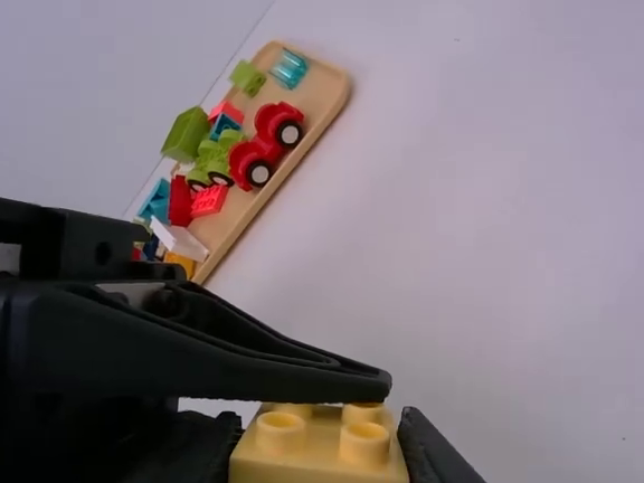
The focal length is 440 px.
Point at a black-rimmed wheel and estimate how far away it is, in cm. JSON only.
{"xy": [289, 133], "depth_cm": 42.3}
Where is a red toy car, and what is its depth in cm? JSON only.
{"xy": [254, 157], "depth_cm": 42.6}
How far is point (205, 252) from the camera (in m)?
0.465
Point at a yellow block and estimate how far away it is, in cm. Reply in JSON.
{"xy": [316, 470], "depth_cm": 7.5}
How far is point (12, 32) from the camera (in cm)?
58.4
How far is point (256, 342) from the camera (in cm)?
12.3
